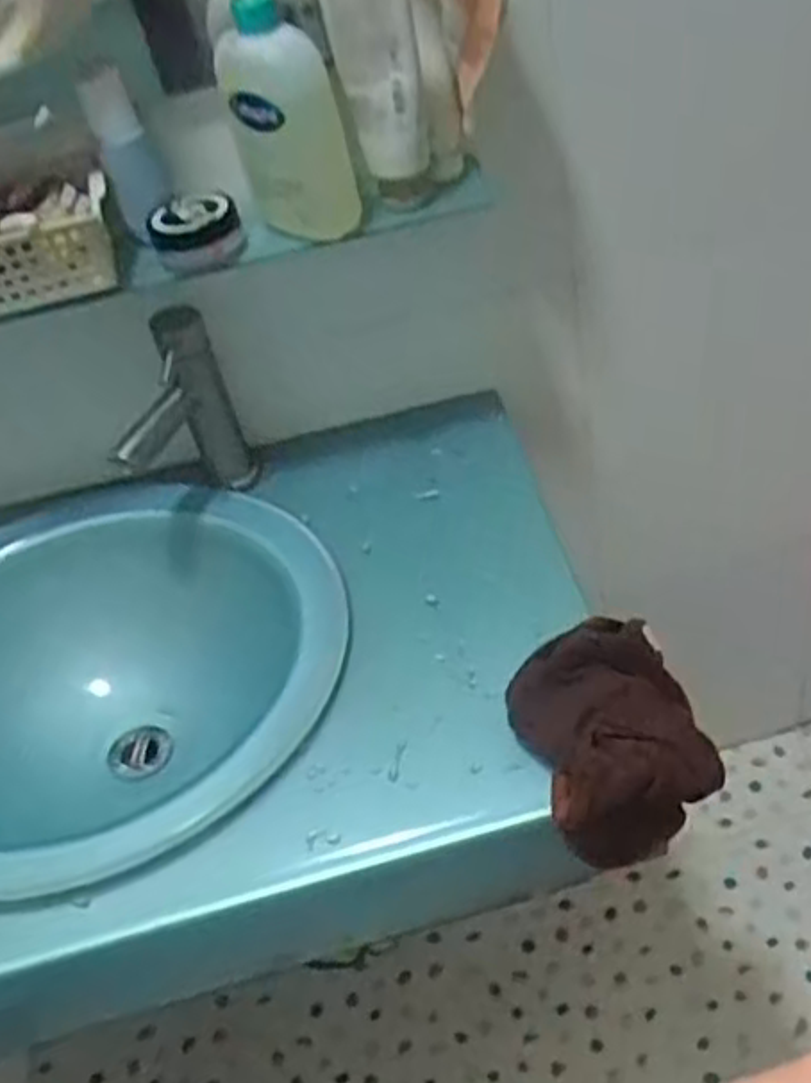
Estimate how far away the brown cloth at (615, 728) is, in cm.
79.4
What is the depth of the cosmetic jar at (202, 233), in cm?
80.8
